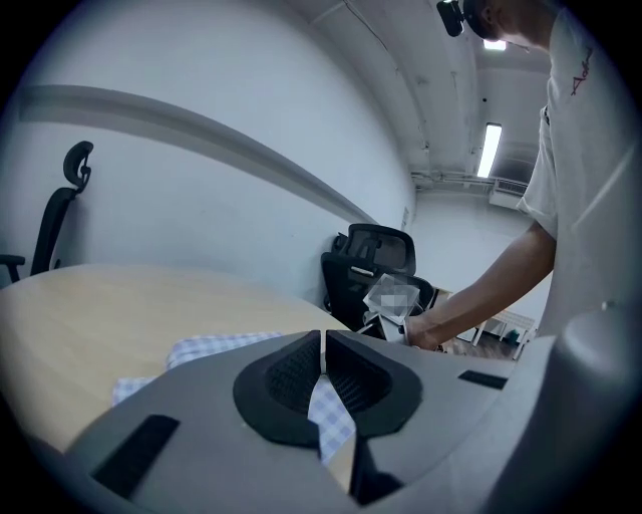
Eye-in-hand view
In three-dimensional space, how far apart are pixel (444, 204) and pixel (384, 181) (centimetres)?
About 238cm apart.

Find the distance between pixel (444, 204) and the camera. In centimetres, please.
305cm from the camera.

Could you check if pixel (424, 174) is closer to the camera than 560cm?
yes

